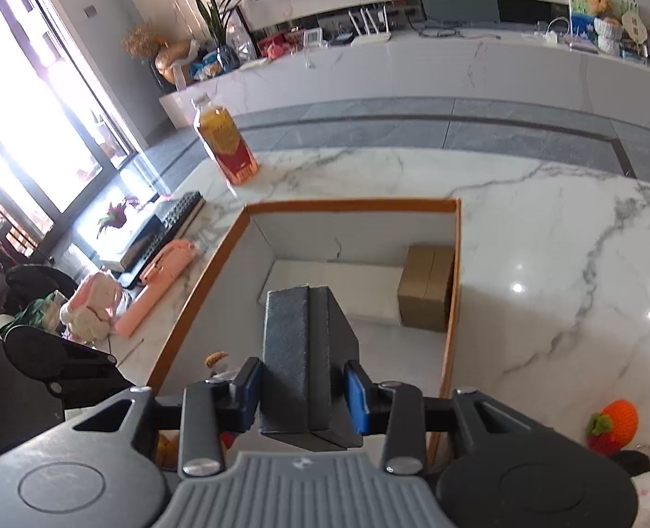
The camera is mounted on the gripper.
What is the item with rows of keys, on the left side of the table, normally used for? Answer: Typing on a computer
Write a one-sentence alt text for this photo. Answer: A robot gripper works above an open box on a white marble-patterned table, with a curved counter in the background.
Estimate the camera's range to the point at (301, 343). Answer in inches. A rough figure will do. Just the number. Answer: 5
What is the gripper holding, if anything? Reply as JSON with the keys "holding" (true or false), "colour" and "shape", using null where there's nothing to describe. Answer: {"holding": true, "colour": "black", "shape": "rectangular box"}
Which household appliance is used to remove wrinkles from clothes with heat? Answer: An iron
